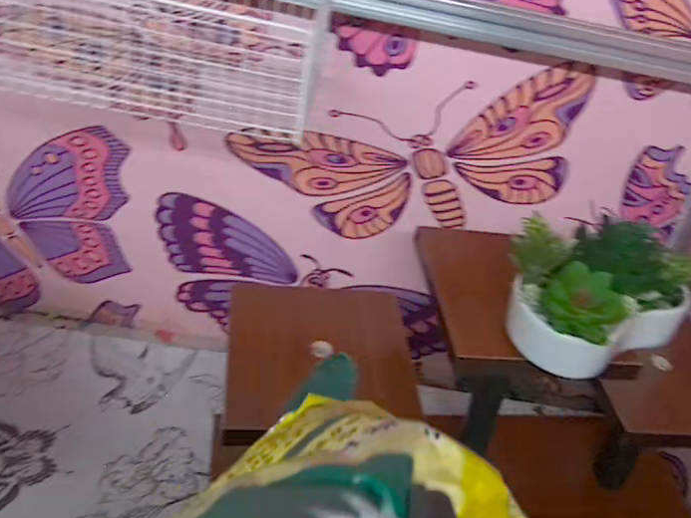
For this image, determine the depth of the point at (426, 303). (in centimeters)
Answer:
about 78.0 cm
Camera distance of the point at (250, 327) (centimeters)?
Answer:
about 57.3 cm
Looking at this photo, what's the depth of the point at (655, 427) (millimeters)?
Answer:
about 557 mm
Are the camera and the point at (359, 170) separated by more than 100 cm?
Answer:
no
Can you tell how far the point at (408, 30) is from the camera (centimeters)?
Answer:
about 61.5 cm
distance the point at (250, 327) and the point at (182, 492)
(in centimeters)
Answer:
about 17.2 cm
